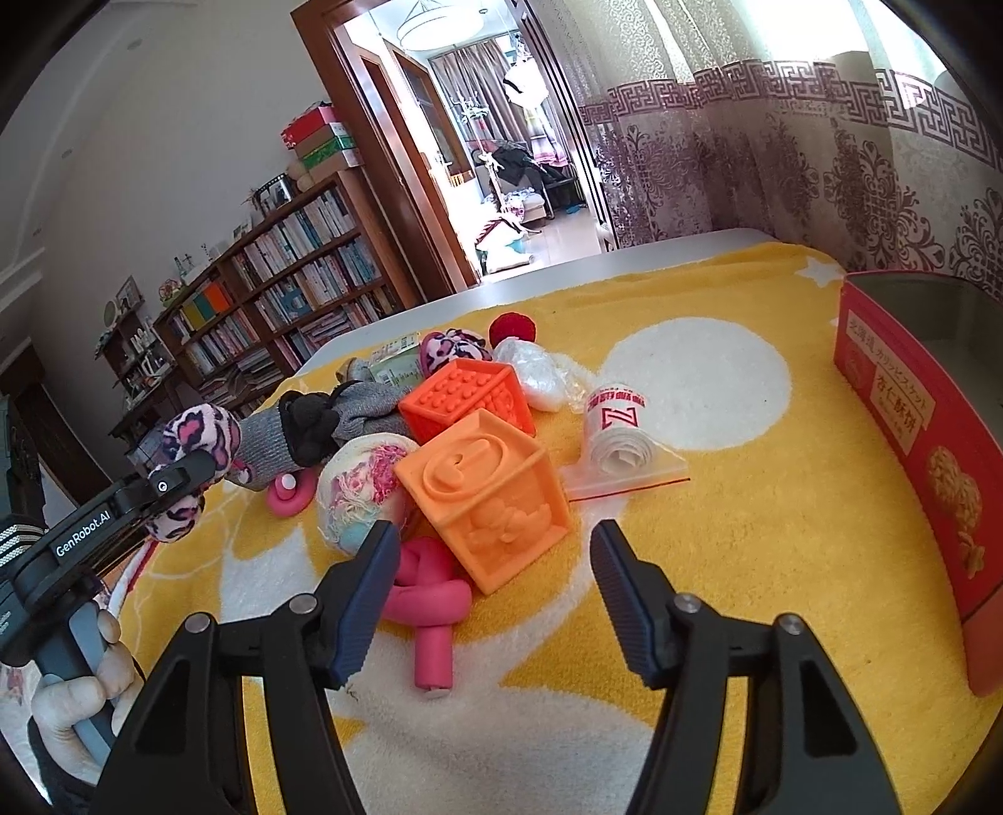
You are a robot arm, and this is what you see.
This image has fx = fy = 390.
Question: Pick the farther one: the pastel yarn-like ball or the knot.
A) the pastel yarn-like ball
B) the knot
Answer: A

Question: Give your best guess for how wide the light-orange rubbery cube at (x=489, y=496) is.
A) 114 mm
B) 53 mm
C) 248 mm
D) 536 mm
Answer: B

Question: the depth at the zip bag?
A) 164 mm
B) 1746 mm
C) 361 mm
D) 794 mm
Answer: A

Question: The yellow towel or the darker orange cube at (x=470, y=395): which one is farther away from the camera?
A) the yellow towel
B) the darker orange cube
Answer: B

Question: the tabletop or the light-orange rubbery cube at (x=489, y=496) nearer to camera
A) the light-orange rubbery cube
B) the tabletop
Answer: A

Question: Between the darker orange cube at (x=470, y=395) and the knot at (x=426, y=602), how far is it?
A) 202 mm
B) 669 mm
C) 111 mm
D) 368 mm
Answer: C

